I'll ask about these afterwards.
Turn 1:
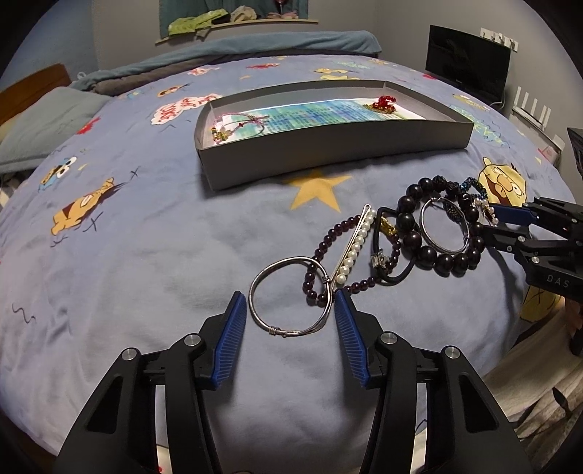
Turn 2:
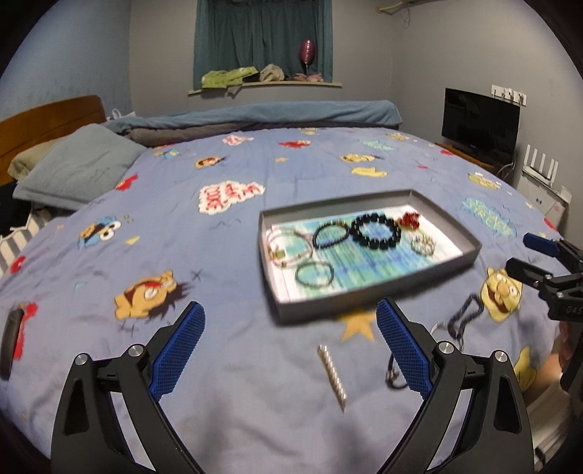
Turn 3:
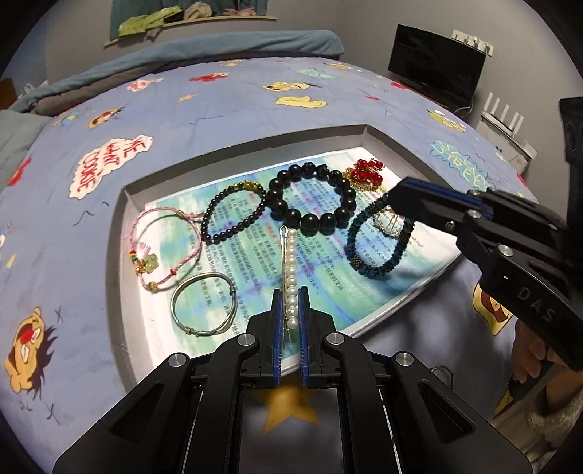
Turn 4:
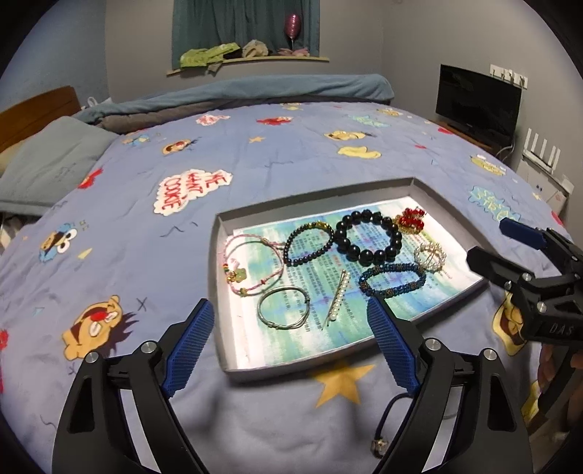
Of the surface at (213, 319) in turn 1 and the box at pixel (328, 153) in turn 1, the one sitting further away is the box at pixel (328, 153) in turn 1.
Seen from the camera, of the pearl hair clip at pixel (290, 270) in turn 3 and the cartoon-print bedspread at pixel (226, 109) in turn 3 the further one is the cartoon-print bedspread.
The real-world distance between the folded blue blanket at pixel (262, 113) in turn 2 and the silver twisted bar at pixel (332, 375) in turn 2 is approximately 49.1 inches.
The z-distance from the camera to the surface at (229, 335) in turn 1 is 3.2 inches.
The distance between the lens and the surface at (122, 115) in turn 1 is 15.8 inches.
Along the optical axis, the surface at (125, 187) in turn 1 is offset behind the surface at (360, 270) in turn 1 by 1.8 inches.
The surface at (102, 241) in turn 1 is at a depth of 5.1 inches.
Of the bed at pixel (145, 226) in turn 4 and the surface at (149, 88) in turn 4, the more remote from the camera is the surface at (149, 88) in turn 4.
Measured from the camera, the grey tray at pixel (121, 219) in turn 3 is 6.0 inches away.
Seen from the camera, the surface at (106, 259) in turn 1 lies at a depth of 4.8 inches.
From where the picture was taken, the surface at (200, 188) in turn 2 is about 20.1 inches away.
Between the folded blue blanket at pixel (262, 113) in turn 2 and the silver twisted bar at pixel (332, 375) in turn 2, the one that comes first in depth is the silver twisted bar.
